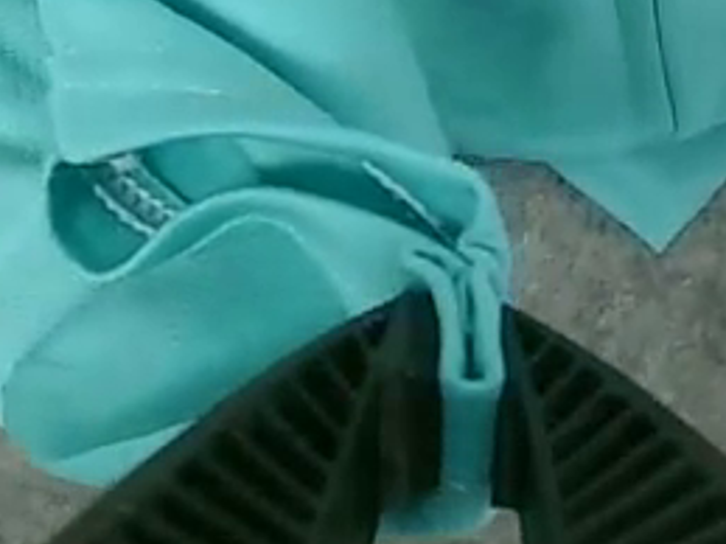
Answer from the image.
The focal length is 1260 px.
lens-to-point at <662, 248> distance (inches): 11
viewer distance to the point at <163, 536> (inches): 4
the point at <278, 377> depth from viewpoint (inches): 5
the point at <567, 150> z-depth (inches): 10
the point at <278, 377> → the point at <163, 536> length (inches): 1
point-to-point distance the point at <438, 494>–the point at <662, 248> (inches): 6
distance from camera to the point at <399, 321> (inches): 5
